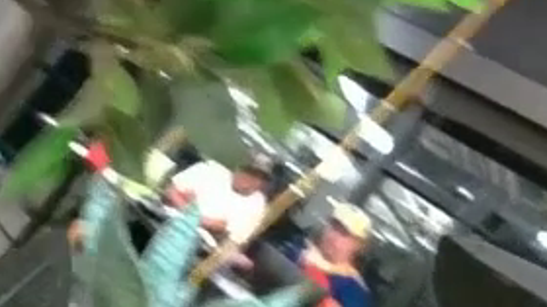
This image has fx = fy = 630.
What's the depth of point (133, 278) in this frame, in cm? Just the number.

33.0

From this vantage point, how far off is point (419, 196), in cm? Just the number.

314.5

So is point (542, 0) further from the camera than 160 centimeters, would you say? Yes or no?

Yes.

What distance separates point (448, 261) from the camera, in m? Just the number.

0.109

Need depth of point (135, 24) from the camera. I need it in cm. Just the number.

17.4

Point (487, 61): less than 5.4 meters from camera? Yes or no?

Yes.

